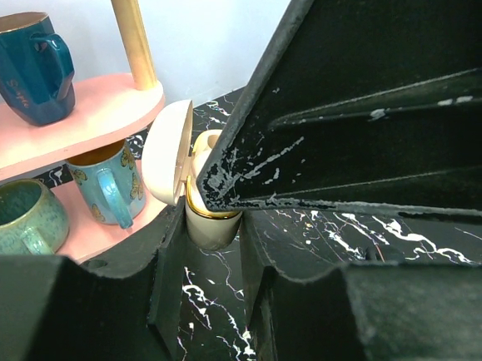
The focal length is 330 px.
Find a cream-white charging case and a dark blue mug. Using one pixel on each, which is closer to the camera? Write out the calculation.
Cream-white charging case: pixel (170, 171), depth ≈ 11.0 cm
Dark blue mug: pixel (26, 57), depth ≈ 32.7 cm
Depths: 11.0 < 32.7
Answer: cream-white charging case
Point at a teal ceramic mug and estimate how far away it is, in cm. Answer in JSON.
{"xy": [35, 215], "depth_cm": 39.4}
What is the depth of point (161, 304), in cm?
7.3
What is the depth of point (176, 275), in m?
0.10
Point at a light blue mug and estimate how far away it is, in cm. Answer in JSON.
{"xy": [105, 174], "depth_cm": 40.0}
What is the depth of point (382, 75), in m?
0.07
